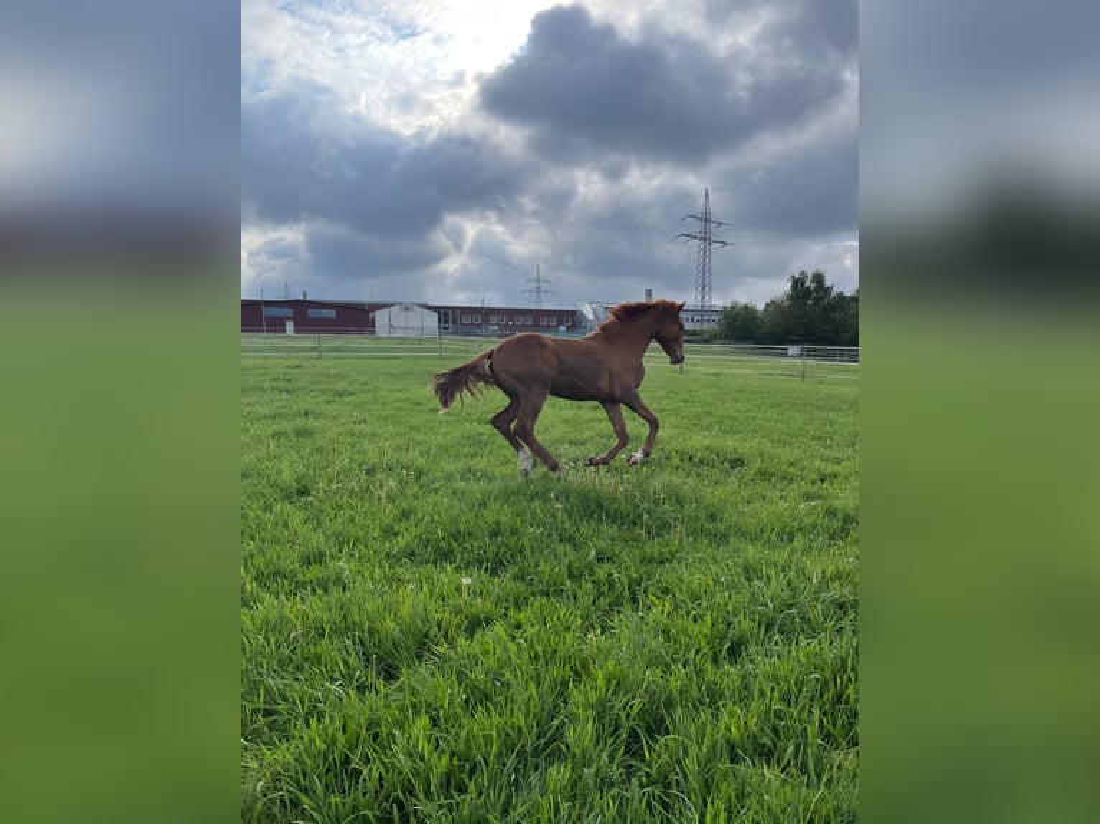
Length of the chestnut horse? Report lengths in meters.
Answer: 1.85
